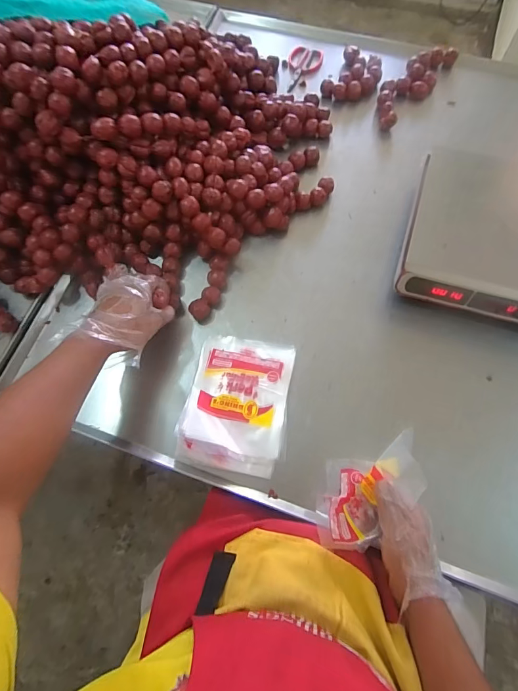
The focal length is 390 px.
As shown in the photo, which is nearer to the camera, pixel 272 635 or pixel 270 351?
pixel 272 635

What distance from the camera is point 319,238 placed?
2.569 ft

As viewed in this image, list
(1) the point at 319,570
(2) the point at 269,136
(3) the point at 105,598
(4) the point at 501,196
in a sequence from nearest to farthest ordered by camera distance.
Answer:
(1) the point at 319,570 → (4) the point at 501,196 → (2) the point at 269,136 → (3) the point at 105,598

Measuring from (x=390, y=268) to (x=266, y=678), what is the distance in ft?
2.094

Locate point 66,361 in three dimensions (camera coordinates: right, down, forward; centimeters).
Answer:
(-25.2, 2.1, 51.6)

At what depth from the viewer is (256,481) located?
62.4 cm

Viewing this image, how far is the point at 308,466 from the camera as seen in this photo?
63.9 centimetres

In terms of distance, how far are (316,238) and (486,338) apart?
36.1 cm

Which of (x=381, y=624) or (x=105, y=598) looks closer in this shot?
(x=381, y=624)

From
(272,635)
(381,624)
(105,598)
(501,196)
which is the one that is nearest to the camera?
(272,635)

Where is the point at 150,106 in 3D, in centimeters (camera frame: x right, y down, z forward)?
(-19.4, -42.8, 70.2)

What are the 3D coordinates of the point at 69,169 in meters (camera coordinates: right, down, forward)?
(-0.349, -0.323, 0.722)

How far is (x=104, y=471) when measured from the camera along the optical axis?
1.326 m

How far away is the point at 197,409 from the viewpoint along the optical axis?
2.085ft

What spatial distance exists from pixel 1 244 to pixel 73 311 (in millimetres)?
164

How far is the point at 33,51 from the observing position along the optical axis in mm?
643

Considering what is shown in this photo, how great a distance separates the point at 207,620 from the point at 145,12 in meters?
1.218

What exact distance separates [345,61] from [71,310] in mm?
844

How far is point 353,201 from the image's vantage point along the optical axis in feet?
2.641

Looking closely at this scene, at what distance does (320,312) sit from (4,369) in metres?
0.562

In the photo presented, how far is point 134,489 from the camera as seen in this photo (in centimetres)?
132.8

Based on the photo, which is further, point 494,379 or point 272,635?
point 494,379

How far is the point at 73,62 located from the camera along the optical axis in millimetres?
612
